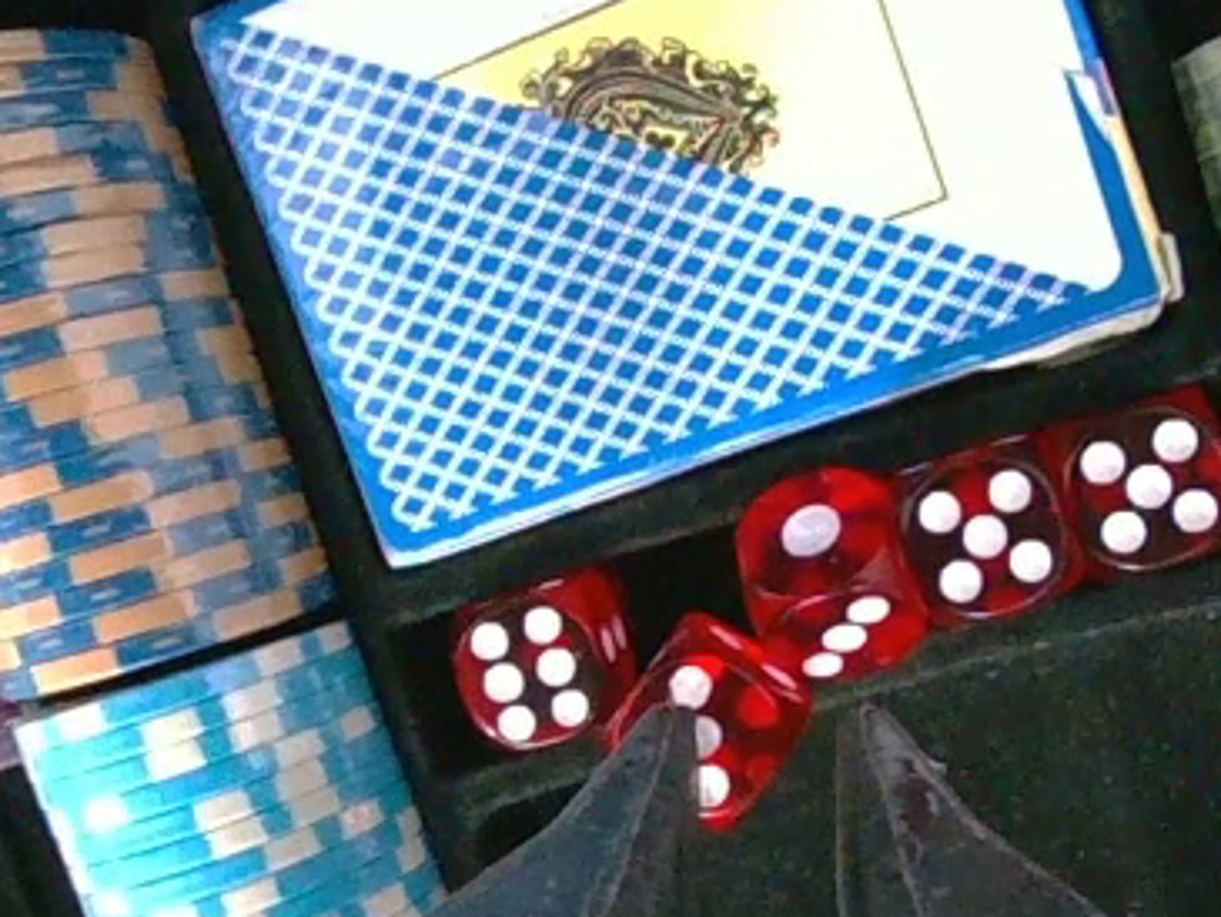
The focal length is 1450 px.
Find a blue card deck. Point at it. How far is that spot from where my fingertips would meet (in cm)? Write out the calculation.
Where the fingertips would meet: at (760, 741), depth ≈ 14.9 cm
Blue card deck: at (677, 199), depth ≈ 15.2 cm
Ahead = object depth − fingertip depth = 15.2 − 14.9 = 0.3 cm
Right of the fingertips ≈ -0.9 cm
Down from the fingertips ≈ -5.7 cm
Total distance = √(ahead² + right² + down²) = √(0.3² + (-0.9)² + (-5.7)²) = 5.8 cm
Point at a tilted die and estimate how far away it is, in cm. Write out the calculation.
Position in the image: (727, 717)
Opposite edges: (649, 664), (780, 768)
Size in the image = √((780 − 649)² + (768 − 664)²) = 167 px
Physical size ≈ 1.9 cm
Depth = focal length × physical size ÷ size in the image = 1450 × 1.9 ÷ 167 = 16.5 cm
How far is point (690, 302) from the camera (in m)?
0.15
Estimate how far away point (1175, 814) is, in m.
0.18
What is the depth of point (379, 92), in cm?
15.5
